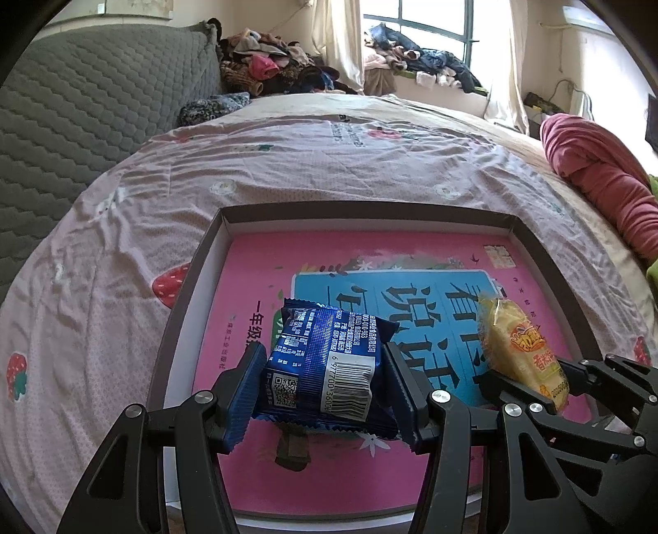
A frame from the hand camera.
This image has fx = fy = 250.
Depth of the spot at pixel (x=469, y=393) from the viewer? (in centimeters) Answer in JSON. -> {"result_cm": 12.6}
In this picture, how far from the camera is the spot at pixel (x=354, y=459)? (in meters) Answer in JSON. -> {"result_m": 0.107}
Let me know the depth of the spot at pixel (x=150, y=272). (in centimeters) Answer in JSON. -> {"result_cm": 19.1}
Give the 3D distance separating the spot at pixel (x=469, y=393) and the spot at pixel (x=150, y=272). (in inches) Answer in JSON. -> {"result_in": 10.5}
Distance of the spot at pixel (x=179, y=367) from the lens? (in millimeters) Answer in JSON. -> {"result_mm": 126}
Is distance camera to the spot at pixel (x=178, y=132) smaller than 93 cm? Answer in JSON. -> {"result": true}
